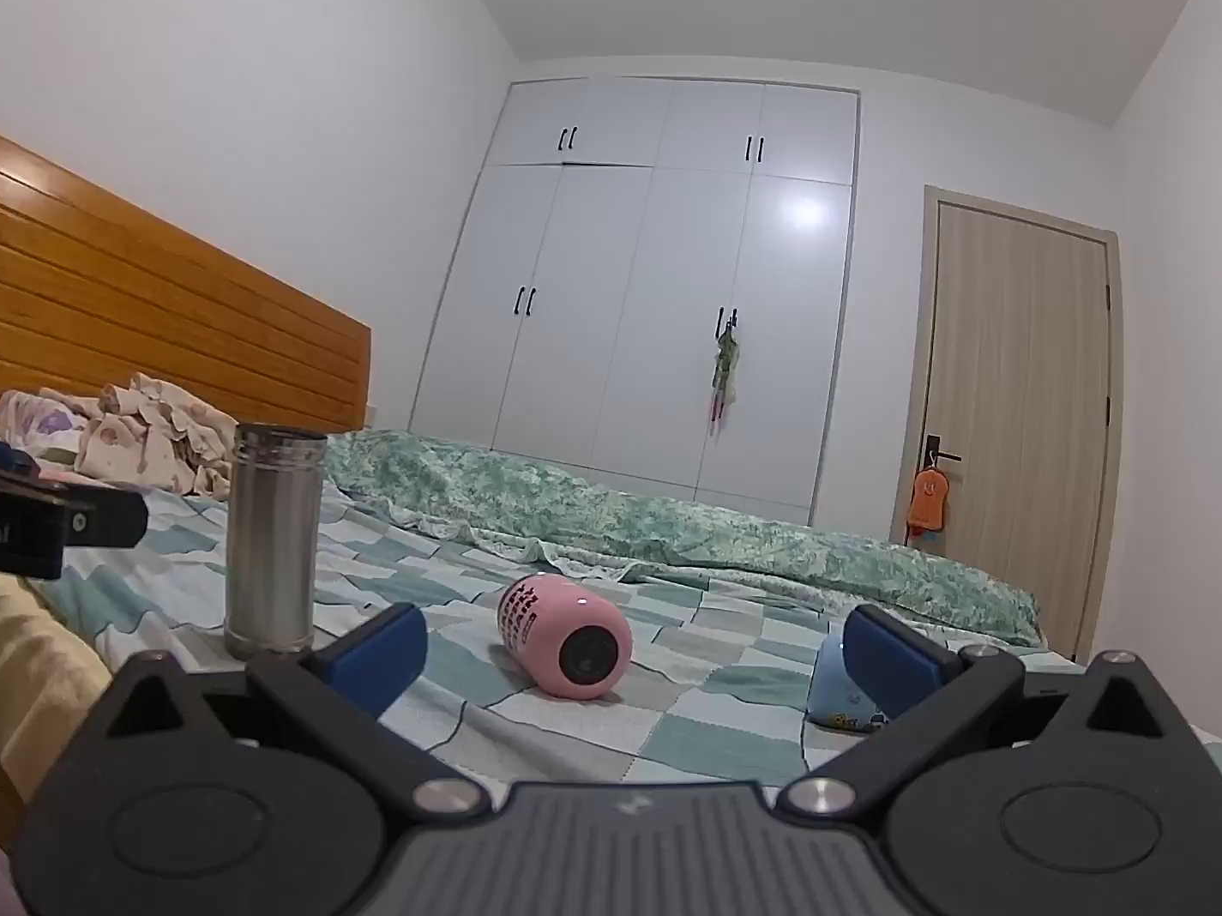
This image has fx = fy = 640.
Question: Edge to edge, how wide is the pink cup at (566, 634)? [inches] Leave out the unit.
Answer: 3.0

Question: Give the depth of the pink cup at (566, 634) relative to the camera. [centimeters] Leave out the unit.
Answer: 42.8

